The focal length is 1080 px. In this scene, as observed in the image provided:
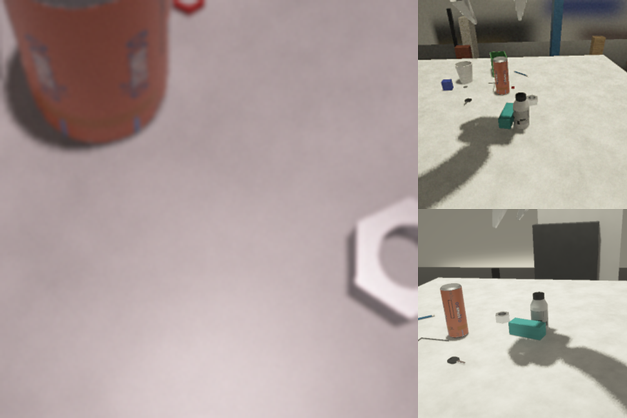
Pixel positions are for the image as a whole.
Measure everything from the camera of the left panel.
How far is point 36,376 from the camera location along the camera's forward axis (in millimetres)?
398

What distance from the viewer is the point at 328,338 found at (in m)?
0.406

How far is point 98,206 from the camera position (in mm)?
414

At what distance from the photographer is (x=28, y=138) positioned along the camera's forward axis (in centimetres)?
41.9
